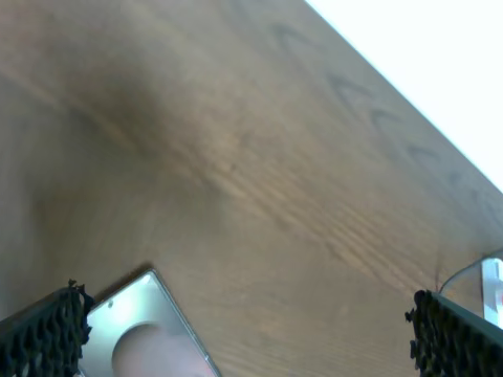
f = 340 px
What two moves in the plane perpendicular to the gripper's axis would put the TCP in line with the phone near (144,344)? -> 8.8cm left, 15.5cm down
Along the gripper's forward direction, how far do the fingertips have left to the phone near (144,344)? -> 11.4cm
